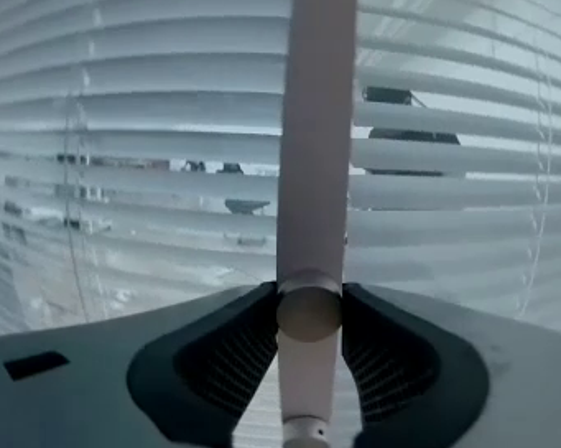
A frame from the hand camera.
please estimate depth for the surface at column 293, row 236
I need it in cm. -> 11.7 cm.
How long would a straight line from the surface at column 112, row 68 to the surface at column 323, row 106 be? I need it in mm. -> 149 mm.
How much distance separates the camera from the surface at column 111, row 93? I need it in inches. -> 5.4 in.
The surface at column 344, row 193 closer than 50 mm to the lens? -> No.
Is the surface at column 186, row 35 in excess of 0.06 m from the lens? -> Yes.
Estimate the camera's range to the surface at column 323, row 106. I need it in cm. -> 10.1 cm.
